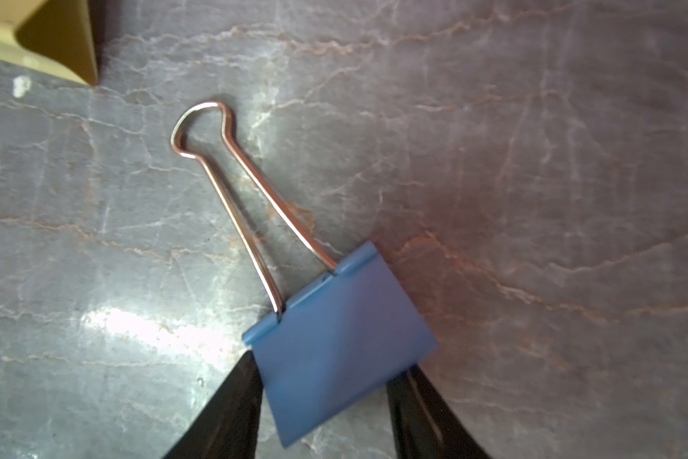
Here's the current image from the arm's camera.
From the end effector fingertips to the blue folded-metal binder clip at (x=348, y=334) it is 21 millimeters.
